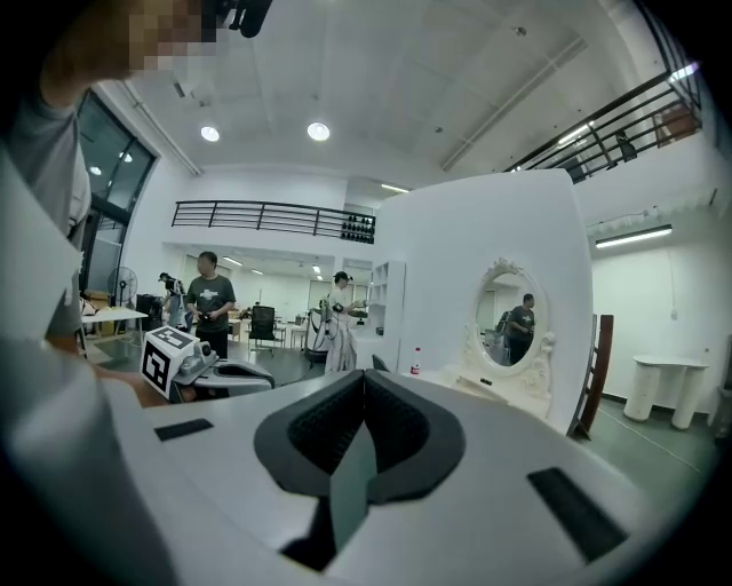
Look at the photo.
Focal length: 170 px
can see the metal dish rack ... False.
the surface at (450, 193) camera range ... 1.5 meters.
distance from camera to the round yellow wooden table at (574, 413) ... Round yellow wooden table not visible.
